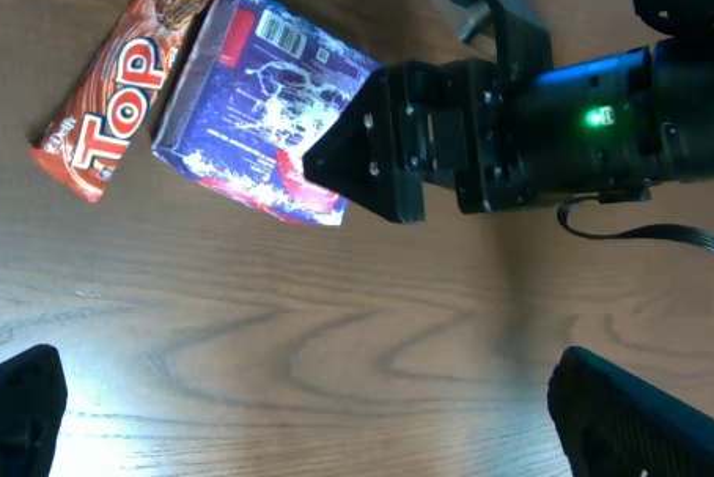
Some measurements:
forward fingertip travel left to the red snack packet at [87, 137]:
0.215 metres
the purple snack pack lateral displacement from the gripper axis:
left by 0.021 metres
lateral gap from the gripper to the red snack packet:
left by 0.130 metres
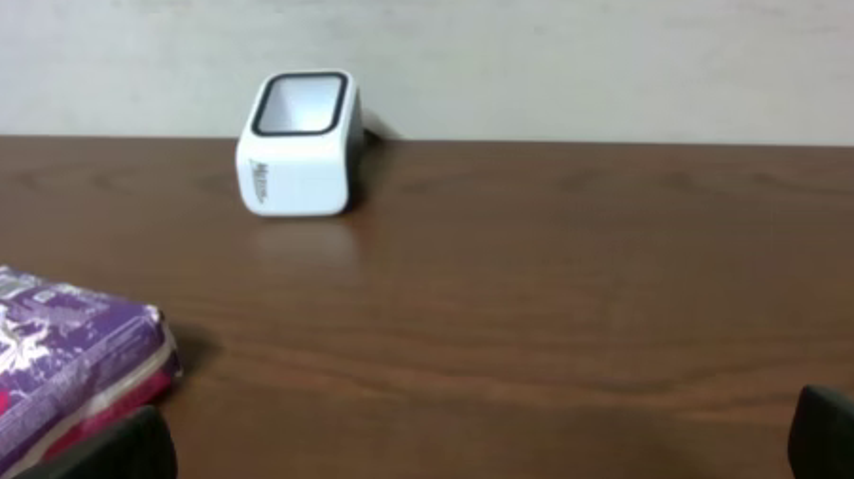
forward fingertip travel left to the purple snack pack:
0.157 metres
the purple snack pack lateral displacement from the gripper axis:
left by 0.201 metres
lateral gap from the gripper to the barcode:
left by 0.254 metres
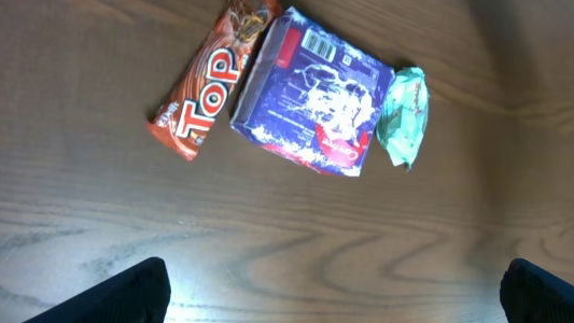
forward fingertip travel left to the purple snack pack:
0.235 metres
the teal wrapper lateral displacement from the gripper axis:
right by 0.074 metres
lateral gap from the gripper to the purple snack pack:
left by 0.021 metres
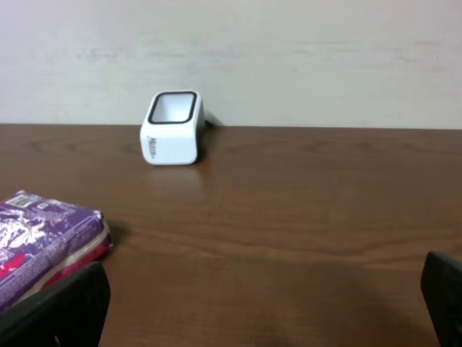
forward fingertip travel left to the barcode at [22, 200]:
0.217 metres
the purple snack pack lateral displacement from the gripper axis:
left by 0.201 metres
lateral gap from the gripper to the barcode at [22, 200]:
left by 0.255 metres
